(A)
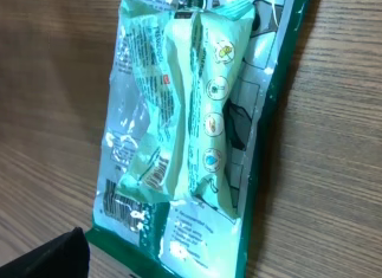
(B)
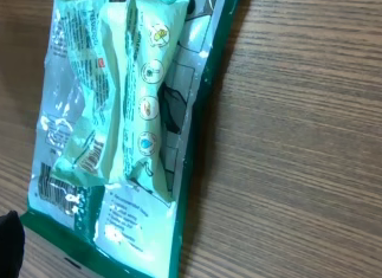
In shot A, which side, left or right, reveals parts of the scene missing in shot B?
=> left
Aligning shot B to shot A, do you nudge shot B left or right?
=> right
